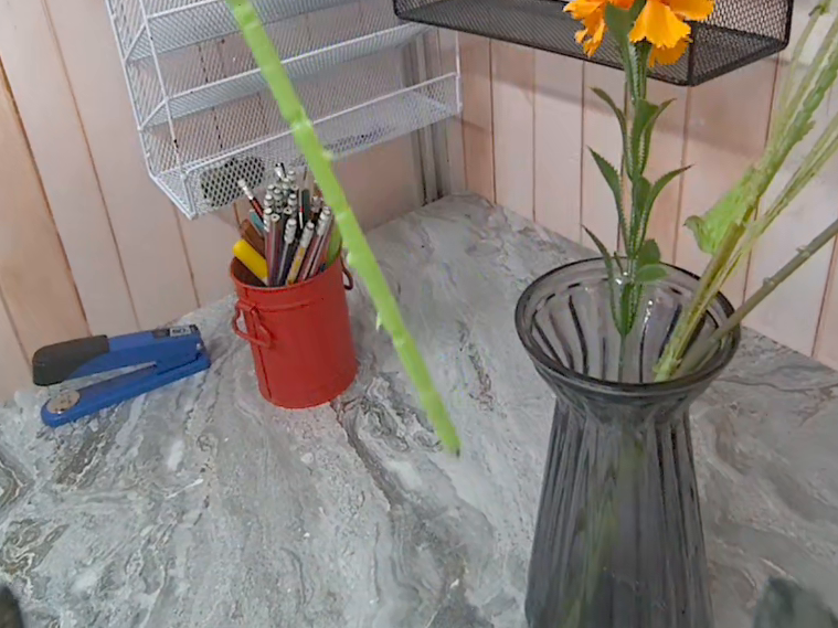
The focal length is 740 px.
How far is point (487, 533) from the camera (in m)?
0.51
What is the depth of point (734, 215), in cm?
33.9
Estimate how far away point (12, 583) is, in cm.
52.9
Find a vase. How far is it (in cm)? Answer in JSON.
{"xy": [617, 576], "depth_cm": 34.7}
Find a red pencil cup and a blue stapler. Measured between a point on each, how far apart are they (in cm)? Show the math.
Red pencil cup: at (294, 322), depth ≈ 61.6 cm
Blue stapler: at (146, 360), depth ≈ 68.9 cm
Difference in the image plane ≈ 15.3 cm
Depth difference = 68.9 - 61.6 = 7.3 cm
Total distance = √(difference in the image plane² + depth difference²) = √(15.3² + 7.3²) = 17.0 cm
